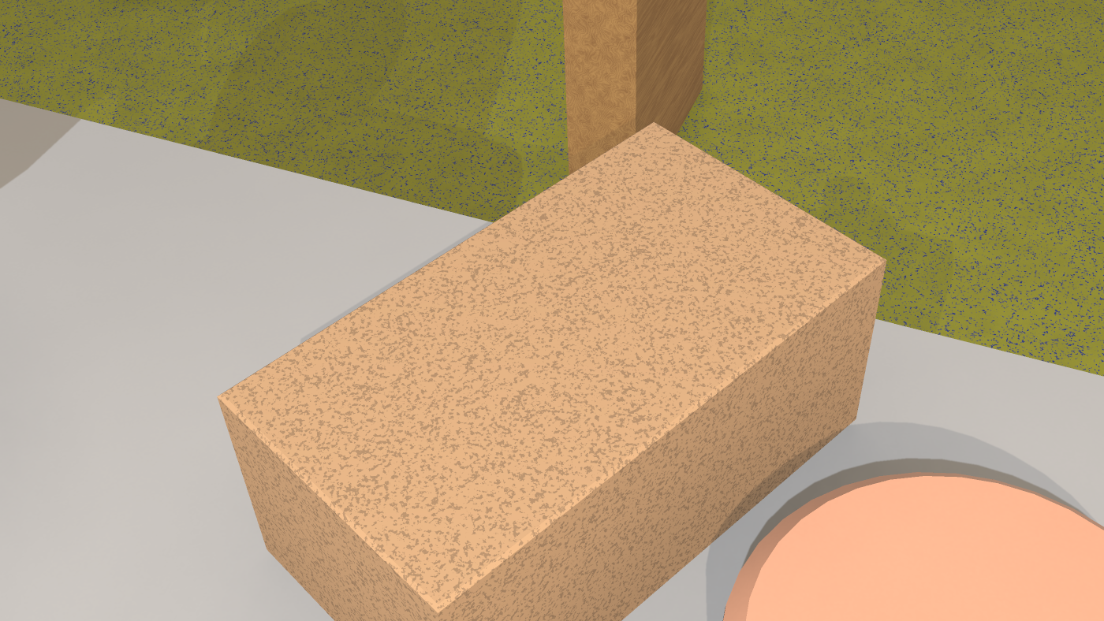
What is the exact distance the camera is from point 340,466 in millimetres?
240

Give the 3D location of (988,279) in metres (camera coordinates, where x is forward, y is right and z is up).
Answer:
(1.556, 0.505, 0.036)

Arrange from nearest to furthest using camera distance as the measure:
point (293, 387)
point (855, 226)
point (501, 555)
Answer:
point (501, 555) → point (293, 387) → point (855, 226)

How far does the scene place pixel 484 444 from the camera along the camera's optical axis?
0.794ft

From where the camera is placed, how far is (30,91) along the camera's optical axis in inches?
74.30

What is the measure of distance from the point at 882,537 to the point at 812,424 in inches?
1.95

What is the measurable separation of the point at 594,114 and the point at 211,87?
0.612 meters

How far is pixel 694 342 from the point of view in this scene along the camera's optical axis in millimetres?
258

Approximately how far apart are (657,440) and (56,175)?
223mm

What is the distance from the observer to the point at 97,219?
36.9cm

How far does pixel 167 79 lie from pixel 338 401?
1753 millimetres

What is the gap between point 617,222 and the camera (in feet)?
0.928

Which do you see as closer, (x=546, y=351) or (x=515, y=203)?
(x=546, y=351)

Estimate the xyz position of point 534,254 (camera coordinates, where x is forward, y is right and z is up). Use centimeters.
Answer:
(27.7, -0.4, 1.1)

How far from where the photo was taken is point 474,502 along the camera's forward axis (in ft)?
0.765

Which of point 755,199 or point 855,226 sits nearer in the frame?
point 755,199

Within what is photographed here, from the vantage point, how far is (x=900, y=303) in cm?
153.4

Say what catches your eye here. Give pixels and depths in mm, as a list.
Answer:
- box (561, 397): 249 mm
